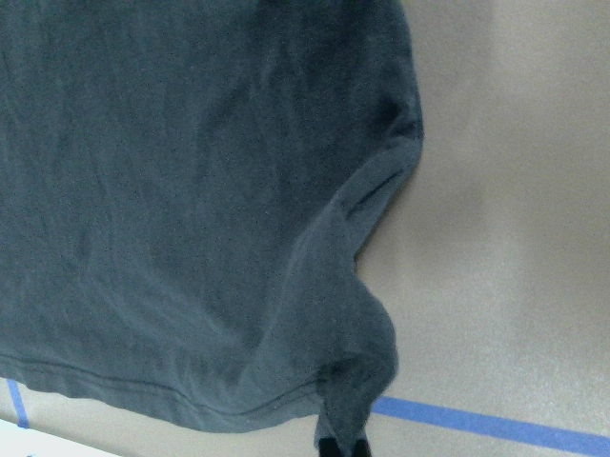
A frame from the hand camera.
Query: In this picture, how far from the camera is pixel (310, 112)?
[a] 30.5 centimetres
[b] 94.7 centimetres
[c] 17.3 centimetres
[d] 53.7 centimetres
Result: c
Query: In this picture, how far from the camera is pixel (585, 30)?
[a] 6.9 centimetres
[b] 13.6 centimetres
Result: b
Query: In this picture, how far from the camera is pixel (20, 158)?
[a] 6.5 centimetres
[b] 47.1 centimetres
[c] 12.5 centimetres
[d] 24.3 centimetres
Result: d
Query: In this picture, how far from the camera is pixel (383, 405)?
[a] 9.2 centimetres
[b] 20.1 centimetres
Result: b
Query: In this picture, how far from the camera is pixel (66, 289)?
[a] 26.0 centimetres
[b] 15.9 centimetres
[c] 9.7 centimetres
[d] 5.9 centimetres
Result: a
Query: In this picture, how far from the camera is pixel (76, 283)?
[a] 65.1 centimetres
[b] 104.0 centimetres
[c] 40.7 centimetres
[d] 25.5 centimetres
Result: d
